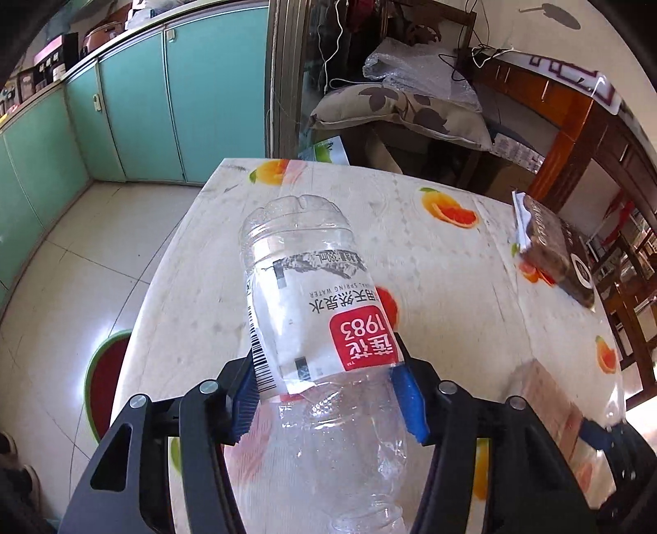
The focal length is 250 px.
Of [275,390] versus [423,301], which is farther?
[423,301]

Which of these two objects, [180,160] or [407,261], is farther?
[180,160]

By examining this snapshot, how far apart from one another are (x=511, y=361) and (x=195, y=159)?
41.30 inches

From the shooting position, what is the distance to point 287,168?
250 mm

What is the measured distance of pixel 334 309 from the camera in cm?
9.1

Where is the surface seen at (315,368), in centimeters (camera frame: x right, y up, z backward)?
(-0.5, -3.1, -8.2)

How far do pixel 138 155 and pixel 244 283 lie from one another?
1.135m

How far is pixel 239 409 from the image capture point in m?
0.071

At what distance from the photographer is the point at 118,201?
2.798 feet

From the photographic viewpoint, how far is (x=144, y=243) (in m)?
0.729

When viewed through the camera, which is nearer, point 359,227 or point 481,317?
point 481,317

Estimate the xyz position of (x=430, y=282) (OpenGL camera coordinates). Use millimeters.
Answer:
(78, -5, -184)

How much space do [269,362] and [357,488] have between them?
3.52 inches

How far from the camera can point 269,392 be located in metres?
0.084

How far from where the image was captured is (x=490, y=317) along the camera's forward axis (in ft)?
0.561

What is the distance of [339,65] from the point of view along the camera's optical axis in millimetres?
554

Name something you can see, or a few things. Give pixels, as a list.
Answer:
- red bin (104, 378)
- clear plastic bottle (312, 312)

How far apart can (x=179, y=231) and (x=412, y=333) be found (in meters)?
0.200
